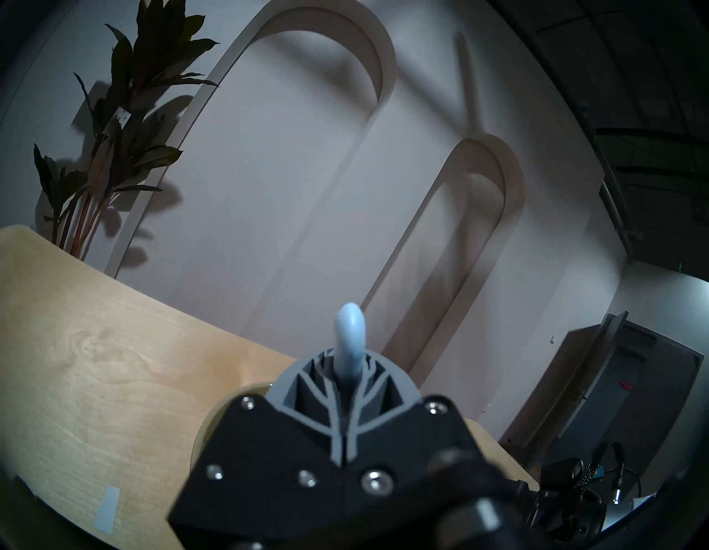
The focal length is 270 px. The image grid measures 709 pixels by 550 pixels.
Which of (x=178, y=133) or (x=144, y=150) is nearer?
(x=144, y=150)

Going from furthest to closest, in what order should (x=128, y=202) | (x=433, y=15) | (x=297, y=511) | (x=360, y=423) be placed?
(x=433, y=15) → (x=128, y=202) → (x=360, y=423) → (x=297, y=511)

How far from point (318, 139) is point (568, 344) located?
11.850 feet

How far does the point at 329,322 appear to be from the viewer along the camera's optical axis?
1.589 metres

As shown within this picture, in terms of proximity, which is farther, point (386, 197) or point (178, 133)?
point (386, 197)

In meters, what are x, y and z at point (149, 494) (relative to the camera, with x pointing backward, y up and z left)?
(-0.163, -0.174, 0.156)

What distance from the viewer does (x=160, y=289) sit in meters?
1.403

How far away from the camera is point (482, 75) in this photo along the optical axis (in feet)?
4.991

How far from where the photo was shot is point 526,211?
188.6 centimetres

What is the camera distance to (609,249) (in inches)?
111.49

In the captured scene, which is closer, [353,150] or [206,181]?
[206,181]

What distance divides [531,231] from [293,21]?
7.030 feet

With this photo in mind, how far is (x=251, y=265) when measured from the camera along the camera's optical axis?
4.984ft

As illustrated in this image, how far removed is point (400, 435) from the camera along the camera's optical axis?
6.6 centimetres

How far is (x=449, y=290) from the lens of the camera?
2.058 m

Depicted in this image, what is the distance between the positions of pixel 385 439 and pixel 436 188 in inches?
77.28

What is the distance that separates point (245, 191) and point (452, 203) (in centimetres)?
139.2

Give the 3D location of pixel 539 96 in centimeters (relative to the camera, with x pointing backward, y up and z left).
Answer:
(-169.9, 131.3, -142.9)

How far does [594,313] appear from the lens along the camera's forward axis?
9.837 feet

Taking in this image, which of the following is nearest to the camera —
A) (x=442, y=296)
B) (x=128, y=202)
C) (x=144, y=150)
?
(x=144, y=150)

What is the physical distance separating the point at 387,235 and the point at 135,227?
1.363 meters

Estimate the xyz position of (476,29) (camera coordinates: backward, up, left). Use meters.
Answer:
(-1.429, 1.579, -0.834)

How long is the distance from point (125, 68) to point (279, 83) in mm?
787
